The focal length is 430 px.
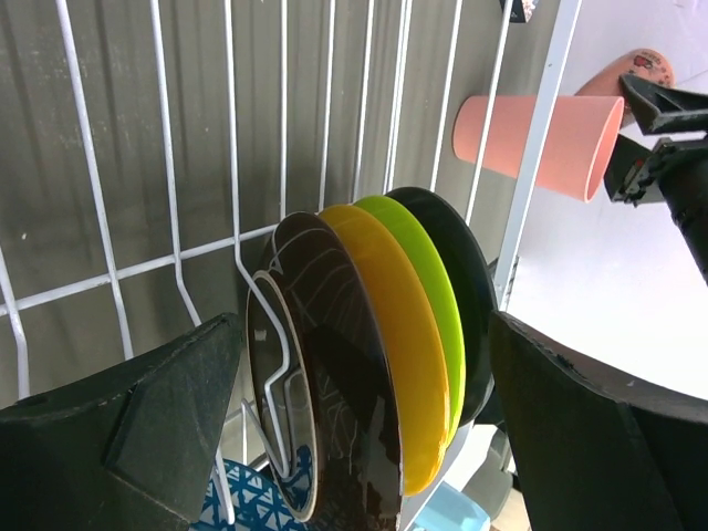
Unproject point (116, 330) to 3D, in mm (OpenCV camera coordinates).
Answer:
(-111, 29, 196)

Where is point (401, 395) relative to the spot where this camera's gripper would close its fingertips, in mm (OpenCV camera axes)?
(16, 33, 25)

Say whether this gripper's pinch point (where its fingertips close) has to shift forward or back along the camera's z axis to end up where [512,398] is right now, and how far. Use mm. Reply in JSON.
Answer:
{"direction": "back", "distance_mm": 28}

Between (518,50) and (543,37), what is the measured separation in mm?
81

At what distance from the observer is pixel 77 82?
0.137 m

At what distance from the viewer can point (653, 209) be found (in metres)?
0.604

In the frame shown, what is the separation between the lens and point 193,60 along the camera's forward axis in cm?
18.4

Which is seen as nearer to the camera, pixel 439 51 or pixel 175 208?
pixel 175 208

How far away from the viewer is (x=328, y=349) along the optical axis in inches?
5.92

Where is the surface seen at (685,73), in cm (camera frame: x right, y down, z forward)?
(40.6, -24.0, 53.3)

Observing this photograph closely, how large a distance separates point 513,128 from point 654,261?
1.349 ft

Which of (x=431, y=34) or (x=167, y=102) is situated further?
(x=431, y=34)

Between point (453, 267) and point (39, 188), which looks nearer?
point (39, 188)

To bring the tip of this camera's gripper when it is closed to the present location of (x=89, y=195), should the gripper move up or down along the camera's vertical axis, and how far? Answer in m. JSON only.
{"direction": "up", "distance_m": 0.047}

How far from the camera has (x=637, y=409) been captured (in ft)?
0.218

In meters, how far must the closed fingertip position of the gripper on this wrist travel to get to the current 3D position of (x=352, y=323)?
0.004

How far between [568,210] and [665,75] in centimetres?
22.2

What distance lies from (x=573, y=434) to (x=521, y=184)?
198 millimetres

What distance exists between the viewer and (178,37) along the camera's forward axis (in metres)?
0.176

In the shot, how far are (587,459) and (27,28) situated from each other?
7.73 inches

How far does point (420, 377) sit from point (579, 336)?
67.4 cm

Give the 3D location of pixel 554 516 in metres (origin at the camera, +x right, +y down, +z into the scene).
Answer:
(0.043, 0.055, 0.095)

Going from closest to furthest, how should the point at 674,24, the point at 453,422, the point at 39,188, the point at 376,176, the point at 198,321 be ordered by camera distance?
1. the point at 39,188
2. the point at 453,422
3. the point at 198,321
4. the point at 376,176
5. the point at 674,24

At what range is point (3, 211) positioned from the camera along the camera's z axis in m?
0.148

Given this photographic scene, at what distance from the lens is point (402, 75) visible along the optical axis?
307 millimetres

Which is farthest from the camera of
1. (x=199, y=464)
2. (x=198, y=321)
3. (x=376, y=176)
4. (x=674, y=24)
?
(x=674, y=24)

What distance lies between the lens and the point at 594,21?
0.565 m
